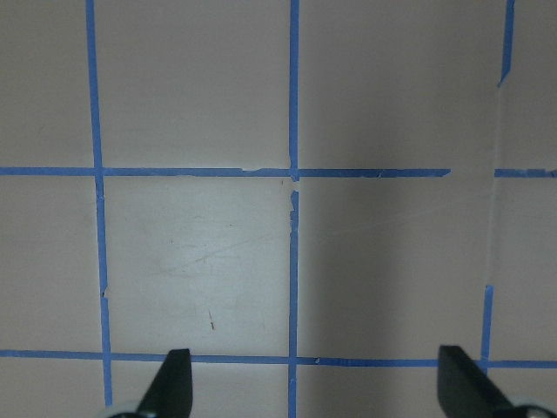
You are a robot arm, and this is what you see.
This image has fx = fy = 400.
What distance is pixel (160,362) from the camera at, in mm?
521 millimeters

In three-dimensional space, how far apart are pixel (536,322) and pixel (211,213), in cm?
42.2 centimeters

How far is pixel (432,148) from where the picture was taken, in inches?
18.7 inches

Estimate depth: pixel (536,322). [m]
0.496 meters

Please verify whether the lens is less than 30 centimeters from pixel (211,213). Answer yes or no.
no

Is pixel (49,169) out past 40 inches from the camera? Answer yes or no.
no

